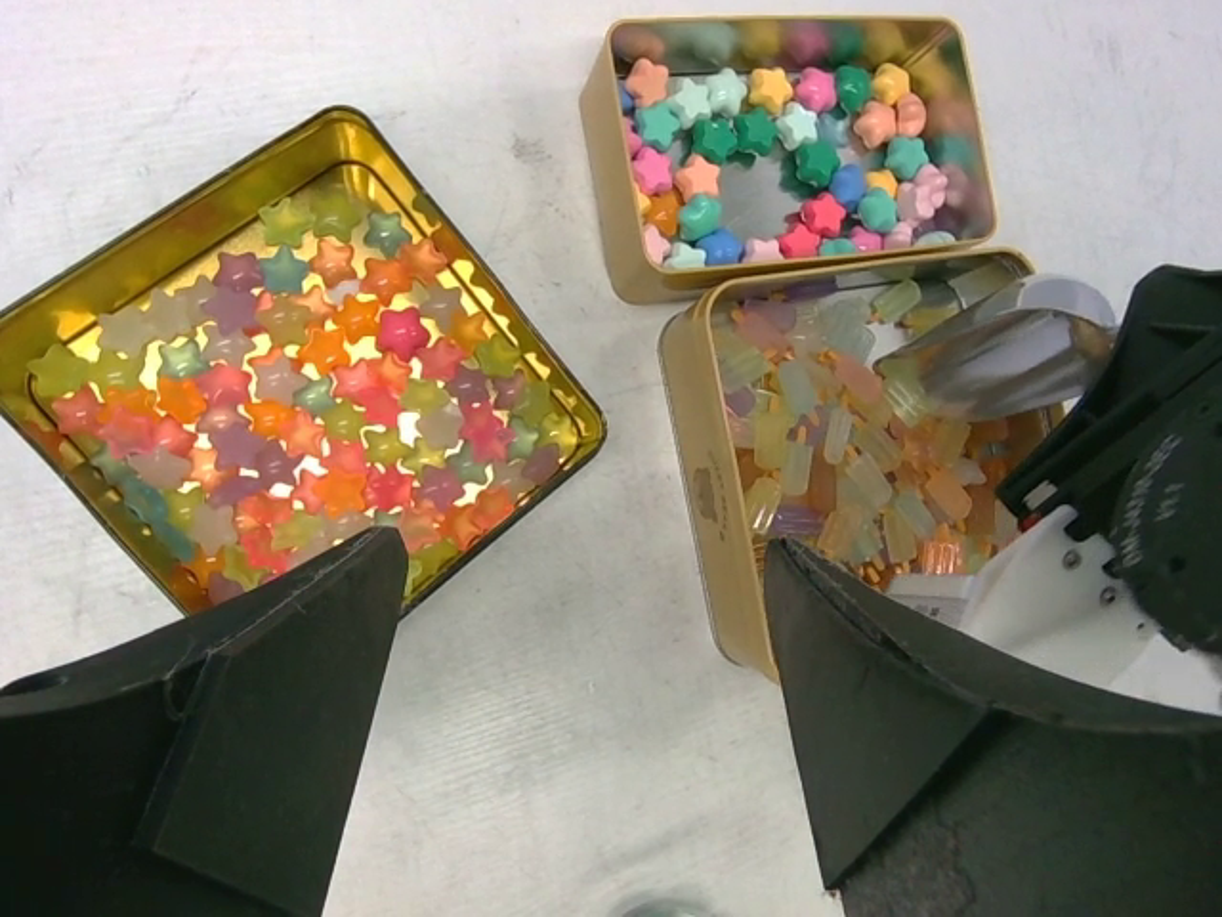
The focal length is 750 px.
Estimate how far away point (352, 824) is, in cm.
32.3
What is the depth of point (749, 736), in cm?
37.3
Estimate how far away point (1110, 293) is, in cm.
45.0
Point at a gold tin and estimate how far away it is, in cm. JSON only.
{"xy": [927, 46], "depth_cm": 38.9}
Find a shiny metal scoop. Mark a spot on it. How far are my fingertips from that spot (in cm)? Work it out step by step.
Where the fingertips would meet: pixel (581, 553), depth ≈ 14.9 cm
Shiny metal scoop: pixel (1024, 348), depth ≈ 31.2 cm
Forward = object depth − fingertip depth = 31.2 − 14.9 = 16.3 cm
Right of the fingertips ≈ 18.0 cm
Down from the fingertips ≈ -6.7 cm
Distance = √(forward² + right² + down²) = √(16.3² + 18.0² + (-6.7)²) = 25.2 cm
